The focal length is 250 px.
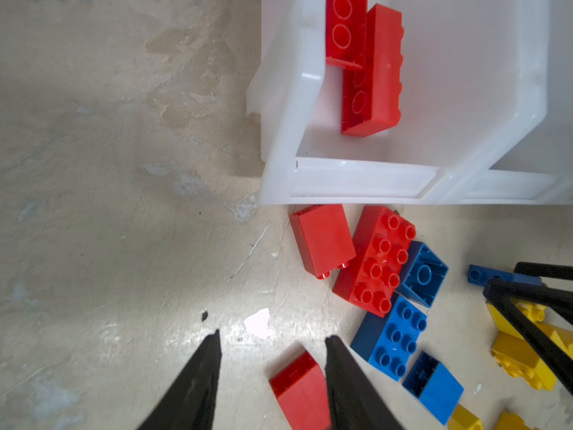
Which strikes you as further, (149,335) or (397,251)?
(397,251)

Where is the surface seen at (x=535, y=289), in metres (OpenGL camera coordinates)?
(0.171, -0.048, -0.181)

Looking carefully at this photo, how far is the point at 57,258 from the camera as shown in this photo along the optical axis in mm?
120

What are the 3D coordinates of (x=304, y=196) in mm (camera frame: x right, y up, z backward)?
(9, 9, -132)

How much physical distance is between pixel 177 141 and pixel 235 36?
71 mm

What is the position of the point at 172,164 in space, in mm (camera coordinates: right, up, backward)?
(-65, 27, -138)

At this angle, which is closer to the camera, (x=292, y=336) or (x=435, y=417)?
(x=292, y=336)

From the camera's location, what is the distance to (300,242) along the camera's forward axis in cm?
16.3

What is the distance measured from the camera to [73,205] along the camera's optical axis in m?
0.122

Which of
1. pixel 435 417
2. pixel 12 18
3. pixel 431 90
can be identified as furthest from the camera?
pixel 435 417

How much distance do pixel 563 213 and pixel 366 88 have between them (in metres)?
0.291

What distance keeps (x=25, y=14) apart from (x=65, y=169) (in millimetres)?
71

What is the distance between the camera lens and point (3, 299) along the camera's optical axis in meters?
0.113

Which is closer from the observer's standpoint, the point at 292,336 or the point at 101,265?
the point at 101,265

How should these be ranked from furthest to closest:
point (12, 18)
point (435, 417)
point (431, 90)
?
point (435, 417) → point (431, 90) → point (12, 18)

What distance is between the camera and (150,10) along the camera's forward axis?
0.432 feet

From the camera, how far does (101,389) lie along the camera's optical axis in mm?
129

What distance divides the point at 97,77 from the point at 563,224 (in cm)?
43.7

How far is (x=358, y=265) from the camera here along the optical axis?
168mm

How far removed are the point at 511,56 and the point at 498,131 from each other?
3.3cm

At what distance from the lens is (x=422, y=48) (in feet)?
0.538

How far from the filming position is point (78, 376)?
0.125 m

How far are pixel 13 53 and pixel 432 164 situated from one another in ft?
0.753
